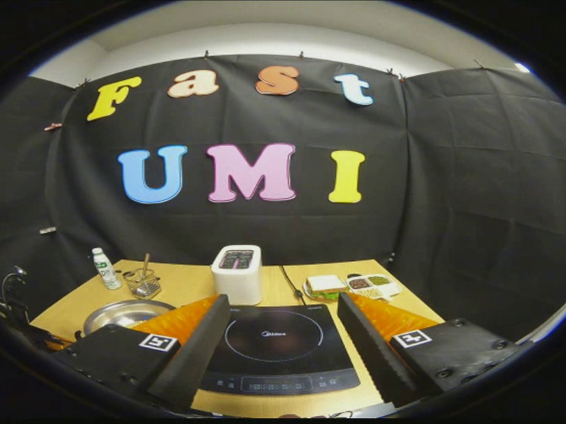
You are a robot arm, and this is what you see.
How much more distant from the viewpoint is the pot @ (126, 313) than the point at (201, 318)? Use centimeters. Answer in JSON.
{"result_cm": 26.5}
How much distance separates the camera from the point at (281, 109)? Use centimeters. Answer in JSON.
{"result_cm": 77.9}
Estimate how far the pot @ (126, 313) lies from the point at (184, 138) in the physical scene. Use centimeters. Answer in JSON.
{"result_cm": 80.4}
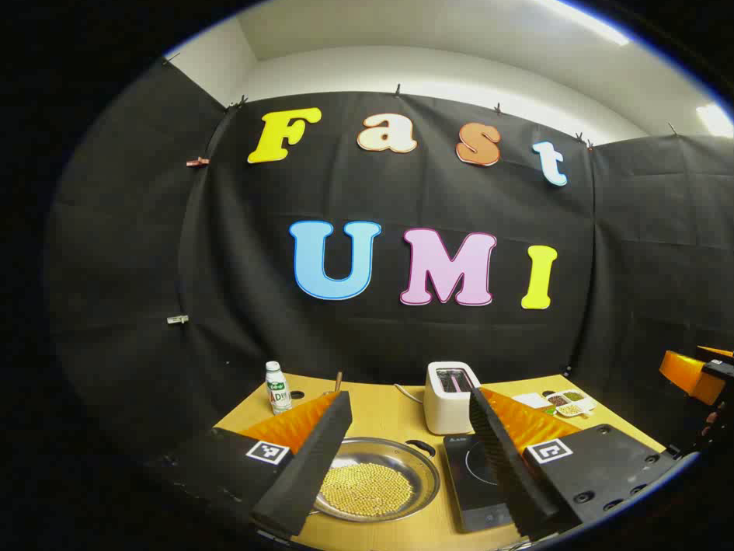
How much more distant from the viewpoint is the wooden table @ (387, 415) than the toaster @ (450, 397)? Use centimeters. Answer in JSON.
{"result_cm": 14.8}
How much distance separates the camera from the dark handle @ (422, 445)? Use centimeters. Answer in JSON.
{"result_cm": 46.9}
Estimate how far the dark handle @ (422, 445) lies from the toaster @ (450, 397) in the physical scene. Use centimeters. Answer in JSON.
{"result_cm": 17.0}
